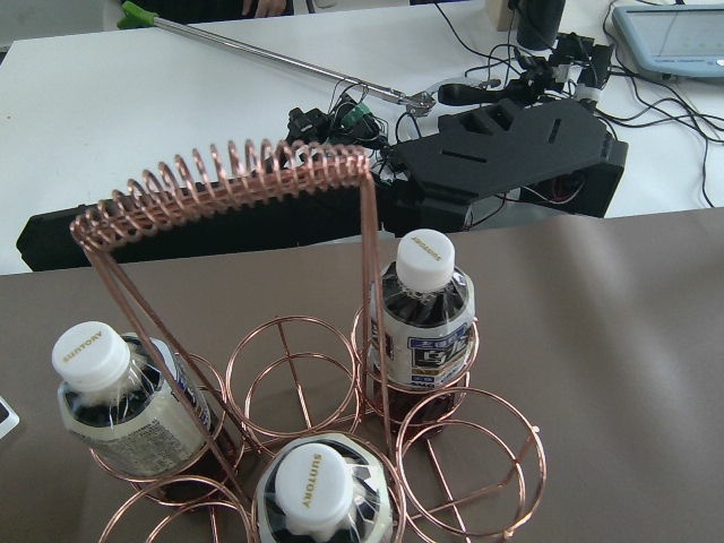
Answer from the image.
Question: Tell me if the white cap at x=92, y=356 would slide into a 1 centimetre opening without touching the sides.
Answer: No

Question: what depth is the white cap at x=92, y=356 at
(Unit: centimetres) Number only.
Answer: 25.3

